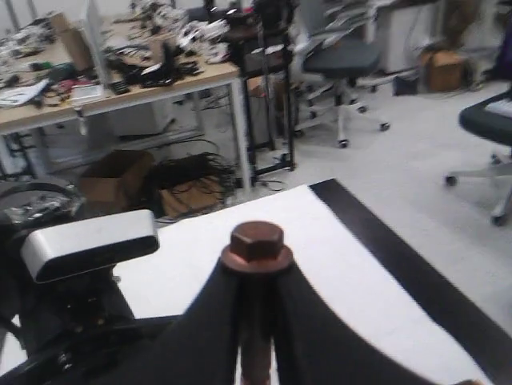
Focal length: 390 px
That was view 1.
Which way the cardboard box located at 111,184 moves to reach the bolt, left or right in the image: right.
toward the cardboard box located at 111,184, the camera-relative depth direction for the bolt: farther
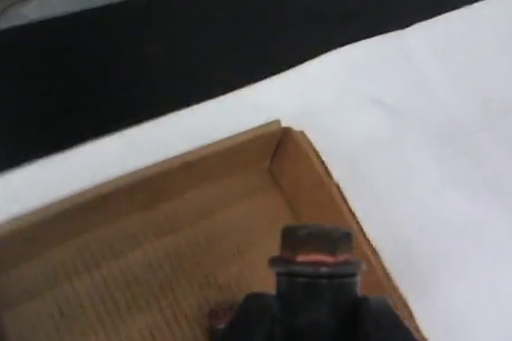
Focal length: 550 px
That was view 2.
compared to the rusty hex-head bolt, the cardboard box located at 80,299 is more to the left in this shot.
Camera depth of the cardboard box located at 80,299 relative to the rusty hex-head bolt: farther.
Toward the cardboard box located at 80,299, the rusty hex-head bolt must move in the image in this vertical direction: down.
